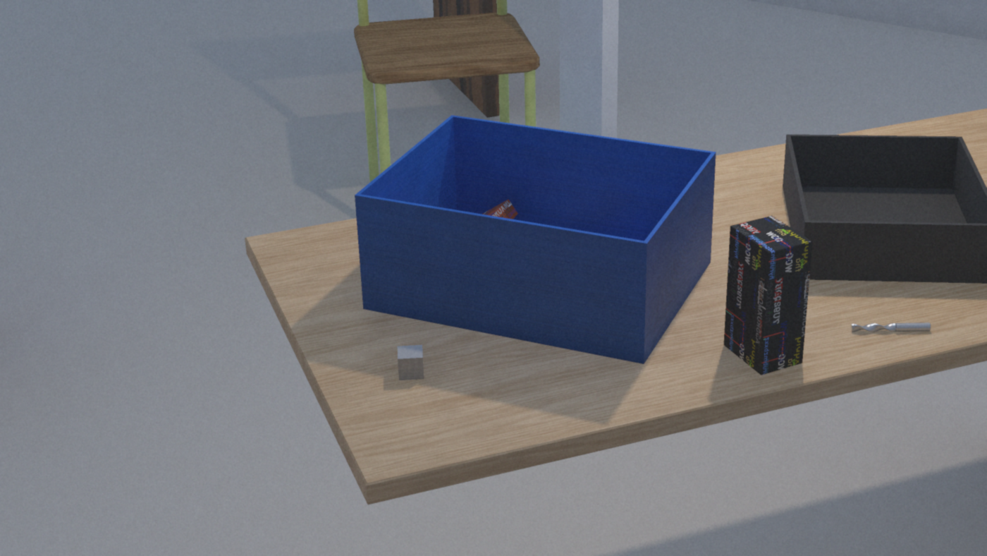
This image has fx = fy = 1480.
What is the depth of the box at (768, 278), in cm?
182.4
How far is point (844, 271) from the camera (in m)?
2.045
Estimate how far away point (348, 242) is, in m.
2.196
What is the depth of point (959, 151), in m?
2.257
